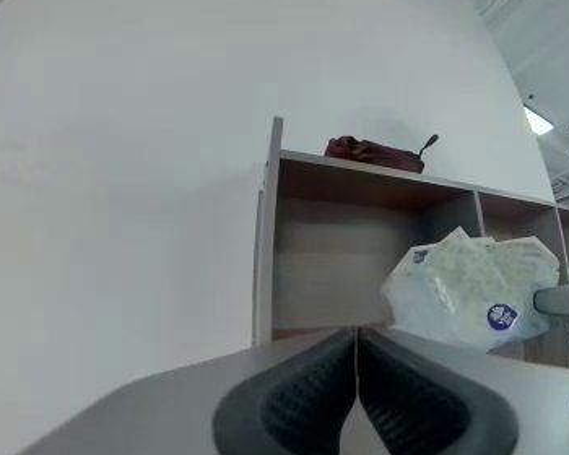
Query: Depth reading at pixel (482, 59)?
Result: 66.5 centimeters.
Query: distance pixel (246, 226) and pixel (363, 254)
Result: 19.5 centimeters.
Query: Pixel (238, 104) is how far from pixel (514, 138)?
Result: 87.6 centimeters.
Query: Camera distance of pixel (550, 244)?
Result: 34.9 centimeters.
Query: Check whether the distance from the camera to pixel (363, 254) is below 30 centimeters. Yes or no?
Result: No.
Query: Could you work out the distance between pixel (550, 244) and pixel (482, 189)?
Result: 30.0 centimeters.
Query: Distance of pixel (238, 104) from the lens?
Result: 43.1 centimeters.
